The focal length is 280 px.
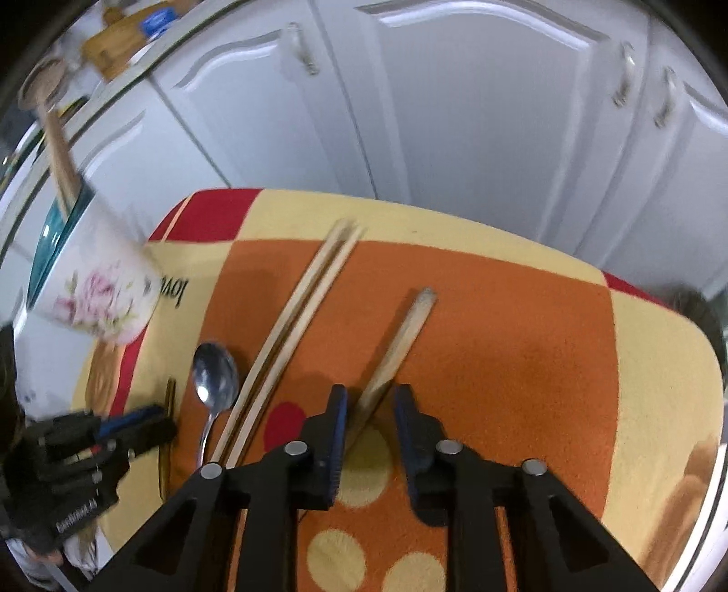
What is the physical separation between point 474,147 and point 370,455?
0.450 metres

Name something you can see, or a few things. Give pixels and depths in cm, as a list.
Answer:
- single chopstick [401, 337]: 13.5 cm

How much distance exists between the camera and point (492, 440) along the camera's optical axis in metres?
0.109

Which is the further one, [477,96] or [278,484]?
[477,96]

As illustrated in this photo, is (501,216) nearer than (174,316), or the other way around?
(174,316)

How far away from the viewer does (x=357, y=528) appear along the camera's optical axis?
0.347ft

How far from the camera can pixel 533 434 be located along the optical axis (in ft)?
0.344

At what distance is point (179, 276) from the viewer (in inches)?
8.16

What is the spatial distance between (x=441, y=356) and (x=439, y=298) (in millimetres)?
30

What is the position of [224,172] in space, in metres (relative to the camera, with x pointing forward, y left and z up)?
(0.633, 0.401, 0.423)

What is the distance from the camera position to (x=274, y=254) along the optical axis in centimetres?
18.2

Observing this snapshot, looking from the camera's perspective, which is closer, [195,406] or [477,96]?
[195,406]

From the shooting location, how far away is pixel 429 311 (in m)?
0.139

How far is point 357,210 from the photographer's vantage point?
0.179 metres

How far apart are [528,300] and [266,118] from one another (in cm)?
56.7

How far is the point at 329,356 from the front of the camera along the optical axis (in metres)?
0.143

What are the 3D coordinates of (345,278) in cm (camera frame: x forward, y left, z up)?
(15.9, 1.2, 2.6)

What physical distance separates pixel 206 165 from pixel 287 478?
809 millimetres
